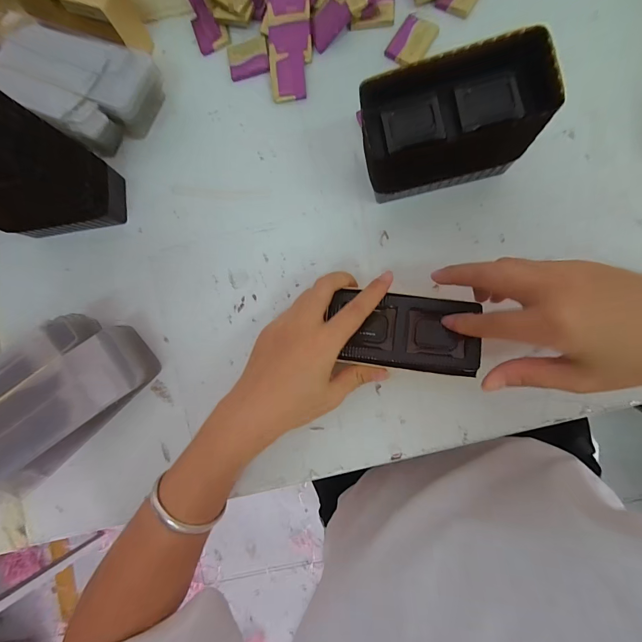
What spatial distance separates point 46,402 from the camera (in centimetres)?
28.4

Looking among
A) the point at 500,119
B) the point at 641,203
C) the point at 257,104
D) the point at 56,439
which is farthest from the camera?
the point at 257,104

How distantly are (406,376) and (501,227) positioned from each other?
146 mm

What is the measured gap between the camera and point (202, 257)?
31.4cm

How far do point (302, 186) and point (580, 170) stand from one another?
229 millimetres

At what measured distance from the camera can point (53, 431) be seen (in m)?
0.282

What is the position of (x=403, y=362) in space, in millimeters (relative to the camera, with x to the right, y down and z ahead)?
(61, 31, 246)

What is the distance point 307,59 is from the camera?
306 mm

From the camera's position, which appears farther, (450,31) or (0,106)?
(450,31)

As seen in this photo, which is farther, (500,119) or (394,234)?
(394,234)

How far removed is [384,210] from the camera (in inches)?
11.42

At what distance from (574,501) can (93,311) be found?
0.433 metres

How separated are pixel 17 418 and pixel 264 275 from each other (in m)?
0.243

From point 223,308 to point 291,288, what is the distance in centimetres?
6.6

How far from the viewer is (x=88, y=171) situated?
0.955ft

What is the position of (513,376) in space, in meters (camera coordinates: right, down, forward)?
(0.118, 0.034, 0.204)

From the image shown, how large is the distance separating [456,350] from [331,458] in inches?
5.45

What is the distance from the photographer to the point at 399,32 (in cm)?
29.6

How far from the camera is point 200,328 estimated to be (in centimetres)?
31.0

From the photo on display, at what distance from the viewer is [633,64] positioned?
0.880ft

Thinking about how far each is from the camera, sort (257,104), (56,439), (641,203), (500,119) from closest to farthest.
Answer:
(500,119)
(641,203)
(56,439)
(257,104)

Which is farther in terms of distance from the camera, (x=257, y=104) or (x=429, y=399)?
(x=257, y=104)

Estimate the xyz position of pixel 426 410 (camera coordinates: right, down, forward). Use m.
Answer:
(0.087, 0.074, 0.274)
